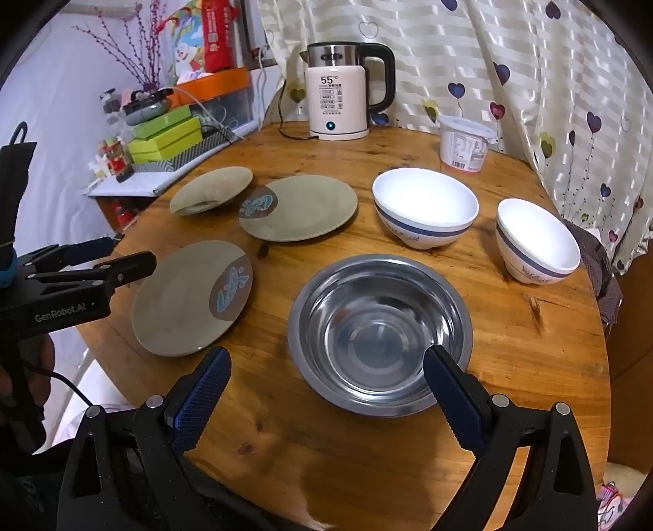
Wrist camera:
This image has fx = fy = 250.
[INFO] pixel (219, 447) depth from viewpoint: 14.4 cm
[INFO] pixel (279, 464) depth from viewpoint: 13.7 cm
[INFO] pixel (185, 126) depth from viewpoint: 50.4 cm
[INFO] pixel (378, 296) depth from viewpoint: 21.1 cm
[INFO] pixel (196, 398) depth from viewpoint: 7.1 cm
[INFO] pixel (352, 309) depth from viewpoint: 21.0 cm
